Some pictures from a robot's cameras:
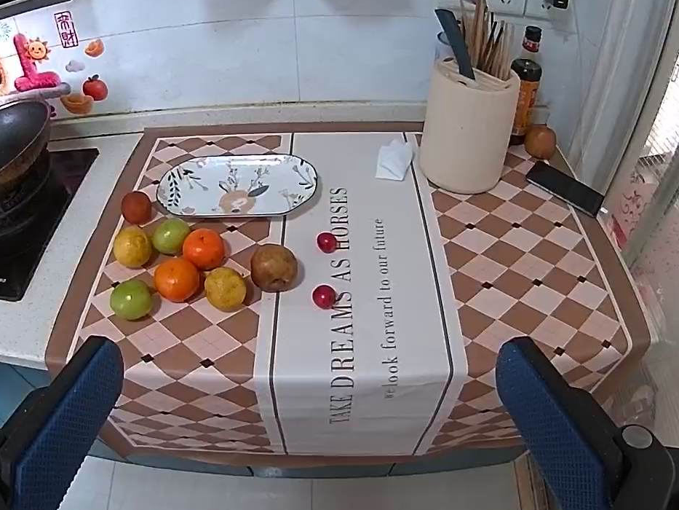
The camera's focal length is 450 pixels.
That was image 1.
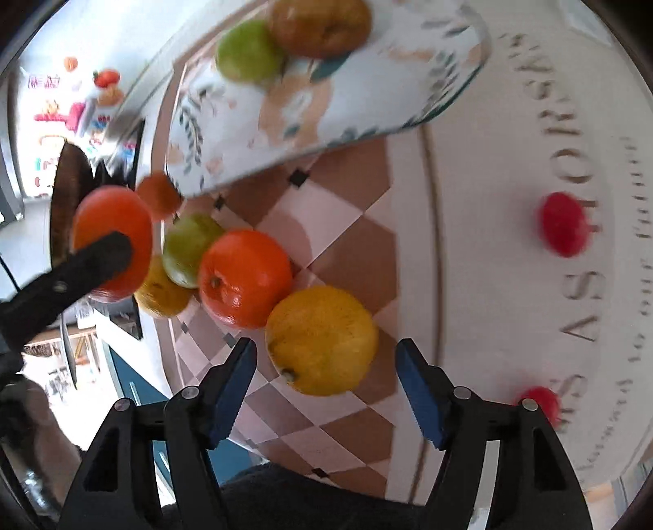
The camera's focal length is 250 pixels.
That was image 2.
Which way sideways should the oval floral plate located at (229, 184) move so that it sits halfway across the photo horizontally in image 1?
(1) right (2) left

1

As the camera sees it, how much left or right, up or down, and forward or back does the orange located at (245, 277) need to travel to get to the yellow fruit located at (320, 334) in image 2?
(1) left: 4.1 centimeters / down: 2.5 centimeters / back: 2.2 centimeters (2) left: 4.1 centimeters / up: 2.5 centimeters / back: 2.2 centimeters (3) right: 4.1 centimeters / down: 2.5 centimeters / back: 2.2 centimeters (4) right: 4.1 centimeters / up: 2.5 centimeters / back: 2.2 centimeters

3

